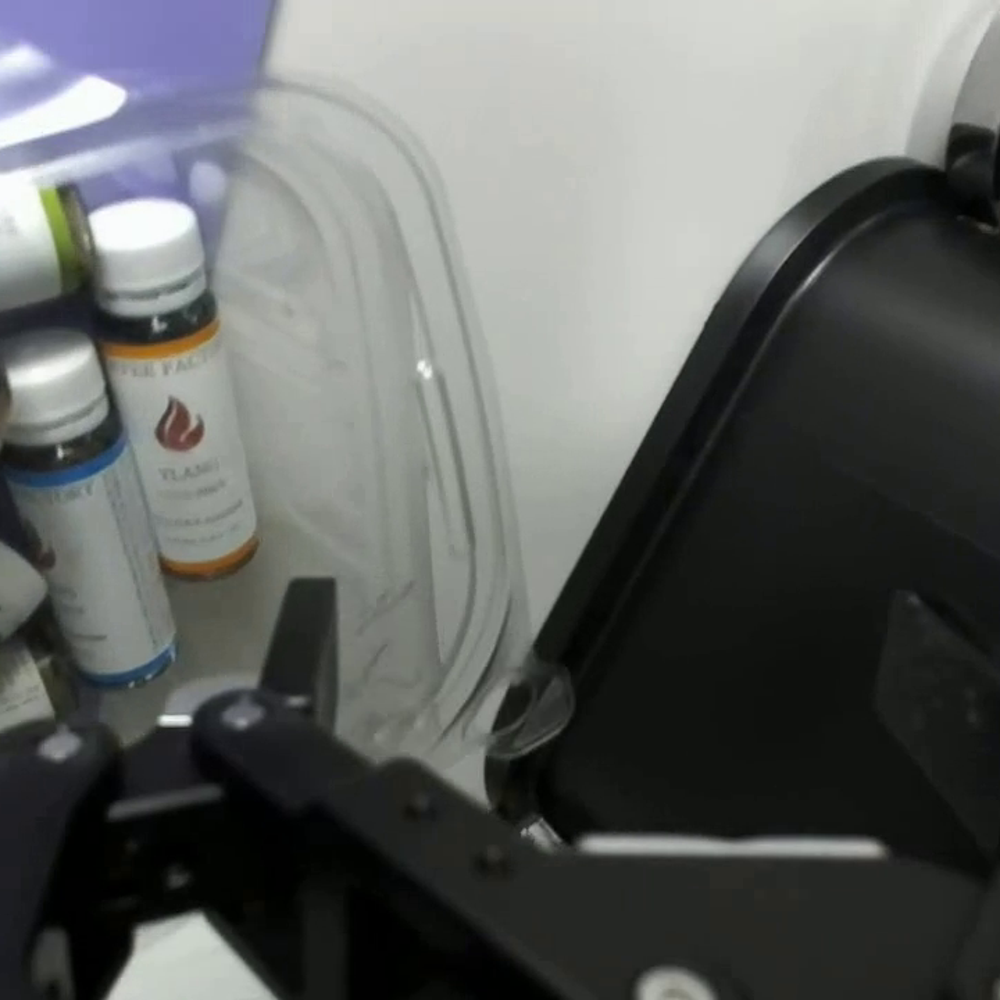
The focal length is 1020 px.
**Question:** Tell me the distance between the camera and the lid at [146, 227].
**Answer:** 18.0 centimetres

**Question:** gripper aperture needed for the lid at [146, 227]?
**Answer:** 1.9 centimetres

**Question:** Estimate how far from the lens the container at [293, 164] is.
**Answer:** 21.3 centimetres

